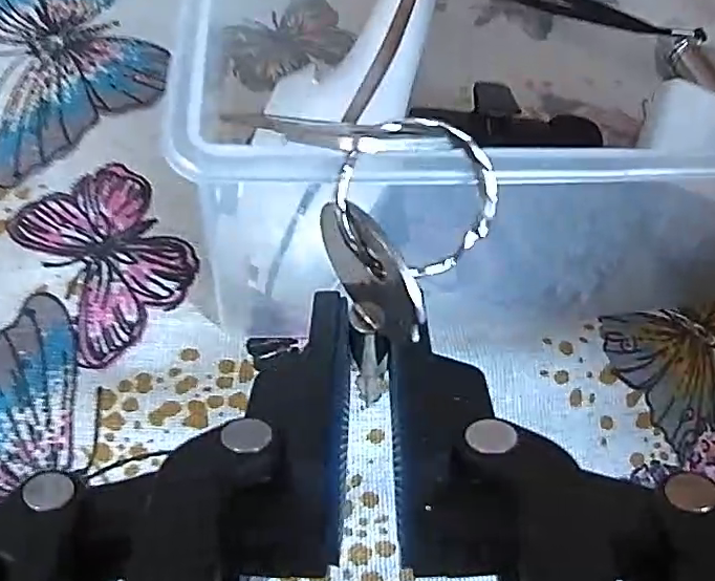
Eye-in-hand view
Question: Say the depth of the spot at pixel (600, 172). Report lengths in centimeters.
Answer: I'd say 10.1 centimeters.

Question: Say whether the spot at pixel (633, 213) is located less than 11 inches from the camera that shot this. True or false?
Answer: true

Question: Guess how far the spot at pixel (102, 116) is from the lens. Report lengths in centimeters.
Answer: Close to 17.4 centimeters.

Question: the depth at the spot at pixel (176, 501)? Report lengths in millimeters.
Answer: The depth is 72 millimeters.

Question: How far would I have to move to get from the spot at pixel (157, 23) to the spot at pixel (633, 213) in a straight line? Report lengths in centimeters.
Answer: approx 16.4 centimeters

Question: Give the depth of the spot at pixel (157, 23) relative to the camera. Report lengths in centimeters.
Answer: It's about 19.7 centimeters away.

